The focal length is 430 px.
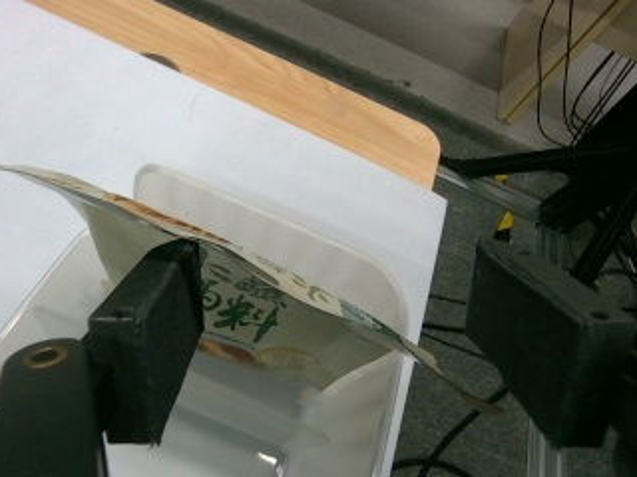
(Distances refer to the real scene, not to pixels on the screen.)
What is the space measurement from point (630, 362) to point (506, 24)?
6.572 feet

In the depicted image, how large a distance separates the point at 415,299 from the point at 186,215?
0.538 ft

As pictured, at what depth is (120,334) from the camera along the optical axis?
6.8 centimetres

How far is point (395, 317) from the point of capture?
183 millimetres

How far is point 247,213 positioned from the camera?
0.18 meters

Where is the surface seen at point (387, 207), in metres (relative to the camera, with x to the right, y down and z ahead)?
(0.049, -0.022, 0.316)

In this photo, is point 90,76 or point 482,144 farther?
point 482,144

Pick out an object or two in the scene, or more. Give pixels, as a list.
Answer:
- bin (275, 213)
- packet (261, 299)

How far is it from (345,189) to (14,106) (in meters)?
0.23

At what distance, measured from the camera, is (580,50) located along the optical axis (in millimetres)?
1180

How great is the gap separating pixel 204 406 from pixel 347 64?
130.9cm

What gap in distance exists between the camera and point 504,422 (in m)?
0.96

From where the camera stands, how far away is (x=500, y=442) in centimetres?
93.5

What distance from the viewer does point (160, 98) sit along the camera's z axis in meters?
0.30

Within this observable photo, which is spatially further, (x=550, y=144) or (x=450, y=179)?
(x=550, y=144)

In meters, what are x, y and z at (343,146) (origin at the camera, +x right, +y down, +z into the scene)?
(0.020, -0.077, 0.360)

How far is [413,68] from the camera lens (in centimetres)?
143.7

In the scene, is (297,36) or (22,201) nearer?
(22,201)
